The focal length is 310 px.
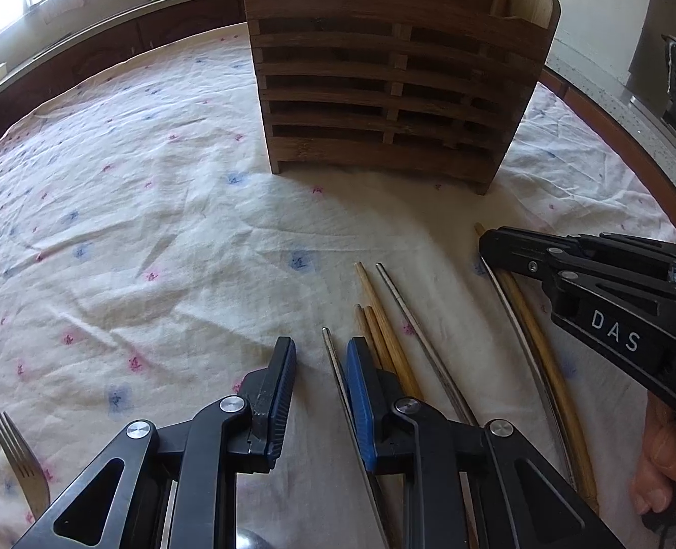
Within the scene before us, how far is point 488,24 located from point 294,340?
16.9cm

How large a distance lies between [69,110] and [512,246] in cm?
48.4

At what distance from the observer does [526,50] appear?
10.1 cm

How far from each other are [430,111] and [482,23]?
5.7cm

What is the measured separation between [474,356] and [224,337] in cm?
11.1

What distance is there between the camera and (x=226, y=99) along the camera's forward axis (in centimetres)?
23.3

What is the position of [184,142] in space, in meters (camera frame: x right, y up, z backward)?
(-0.113, 0.099, -0.198)

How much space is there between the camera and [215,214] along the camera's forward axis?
162 millimetres

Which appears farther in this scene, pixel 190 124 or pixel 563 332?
pixel 190 124

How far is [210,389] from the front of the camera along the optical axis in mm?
114

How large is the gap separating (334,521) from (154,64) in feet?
1.518

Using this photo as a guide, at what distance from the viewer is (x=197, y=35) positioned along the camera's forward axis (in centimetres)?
29.0

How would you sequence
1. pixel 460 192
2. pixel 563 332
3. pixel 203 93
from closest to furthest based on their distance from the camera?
pixel 563 332, pixel 460 192, pixel 203 93

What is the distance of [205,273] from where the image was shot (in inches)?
5.61

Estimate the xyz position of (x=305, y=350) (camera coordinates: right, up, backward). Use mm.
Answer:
(-13, -32, -127)

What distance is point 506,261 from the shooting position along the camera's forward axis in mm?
140

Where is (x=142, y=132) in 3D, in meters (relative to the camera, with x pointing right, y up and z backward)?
(-0.163, 0.120, -0.207)

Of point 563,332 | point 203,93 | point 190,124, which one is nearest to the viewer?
point 563,332

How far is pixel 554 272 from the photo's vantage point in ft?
0.356

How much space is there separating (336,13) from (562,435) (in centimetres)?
21.9

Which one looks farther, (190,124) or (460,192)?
(190,124)

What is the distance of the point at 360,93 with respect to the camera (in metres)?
0.136

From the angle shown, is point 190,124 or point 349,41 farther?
point 190,124
